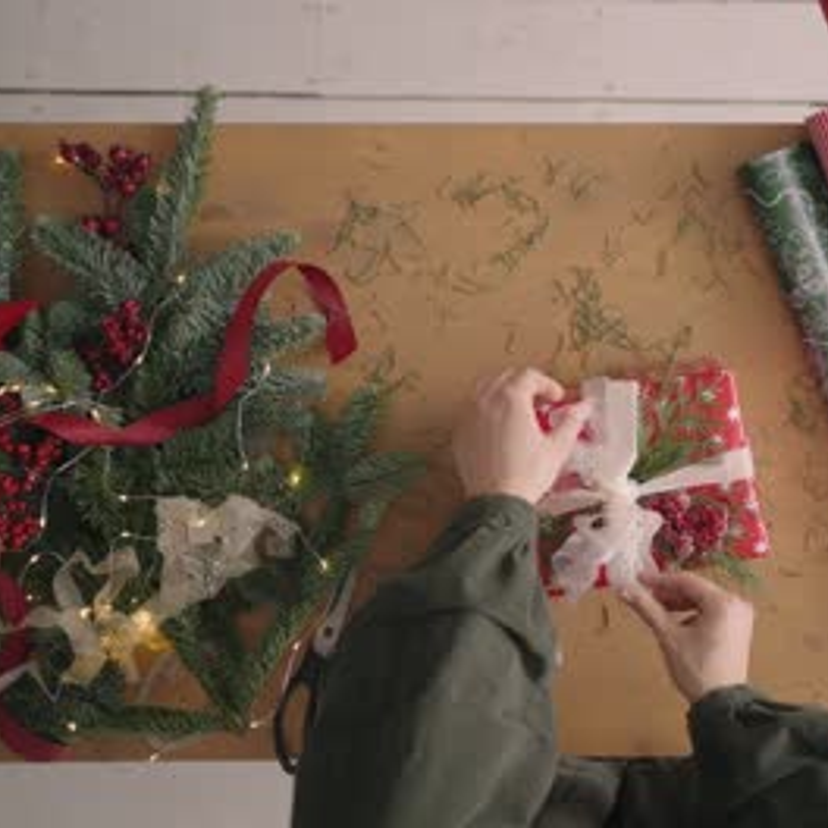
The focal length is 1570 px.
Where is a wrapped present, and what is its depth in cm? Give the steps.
Position in the image: (653, 484)
Edges: (553, 591), (735, 384)
Apparent size = √((735 - 553)² + (591 - 384)²) = 276 px
Actual size ≈ 24.4 cm
Distance from the camera = focal length · actual size / apparent size = 1570 · 24.4 / 276 = 138.8 cm
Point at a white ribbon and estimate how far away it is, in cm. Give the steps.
Position in the image: (619, 493)
Edges: (575, 597), (638, 384)
Apparent size = √((638 - 575)² + (597 - 384)²) = 222 px
Actual size ≈ 19.3 cm
Distance from the camera = focal length · actual size / apparent size = 1570 · 19.3 / 222 = 136.5 cm
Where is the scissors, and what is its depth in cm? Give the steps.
Position in the image: (312, 672)
Edges: (280, 763), (349, 572)
Apparent size = √((349 - 280)² + (763 - 572)²) = 203 px
Actual size ≈ 17.4 cm
Distance from the camera = focal length · actual size / apparent size = 1570 · 17.4 / 203 = 134.6 cm
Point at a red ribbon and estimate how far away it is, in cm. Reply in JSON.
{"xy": [145, 437], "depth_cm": 132.0}
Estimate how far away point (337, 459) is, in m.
1.386
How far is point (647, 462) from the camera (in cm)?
139.1
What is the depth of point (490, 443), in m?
1.302
